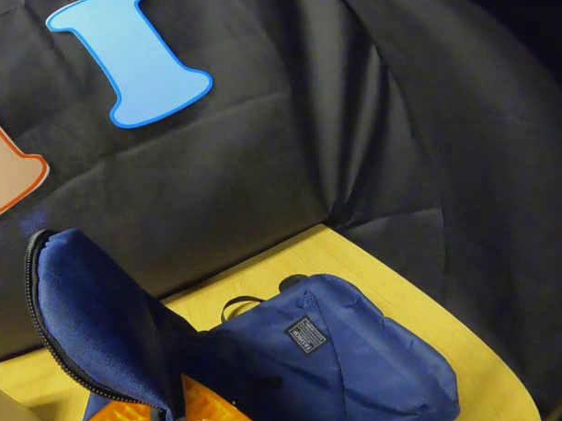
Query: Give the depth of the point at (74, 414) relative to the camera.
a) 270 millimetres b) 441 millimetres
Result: a
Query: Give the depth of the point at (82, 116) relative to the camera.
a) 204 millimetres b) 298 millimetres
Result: b
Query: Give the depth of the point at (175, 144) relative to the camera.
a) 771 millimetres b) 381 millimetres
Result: b
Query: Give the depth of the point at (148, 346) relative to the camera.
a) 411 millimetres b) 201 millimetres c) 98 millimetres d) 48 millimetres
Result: c
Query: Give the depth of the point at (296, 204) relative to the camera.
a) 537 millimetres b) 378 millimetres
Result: a
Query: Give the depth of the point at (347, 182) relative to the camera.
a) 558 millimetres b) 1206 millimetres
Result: a
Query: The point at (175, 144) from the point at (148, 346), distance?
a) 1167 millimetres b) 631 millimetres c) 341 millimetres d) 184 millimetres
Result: c
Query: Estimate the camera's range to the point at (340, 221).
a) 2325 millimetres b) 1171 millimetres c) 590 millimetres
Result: c
